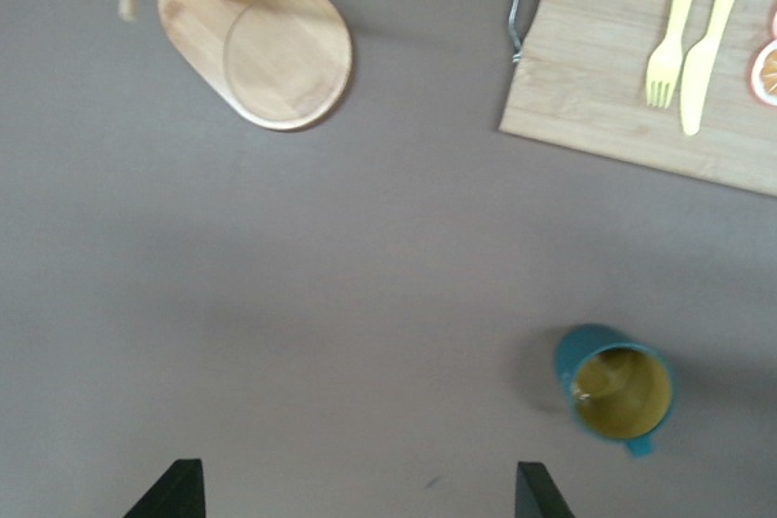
To withdraw sideways from the cup @ 617,382, should the gripper move to the left or to the right?
(A) right
(B) left
Answer: (B) left
State whether the bamboo cutting board @ 575,97 appears to the left or right of the gripper in the photo.
(A) left
(B) right
Answer: (B) right
Would the fingertips end up short of the cup @ 617,382 if the gripper moved forward exactly 180 mm?
(A) Yes
(B) No
Answer: (A) Yes
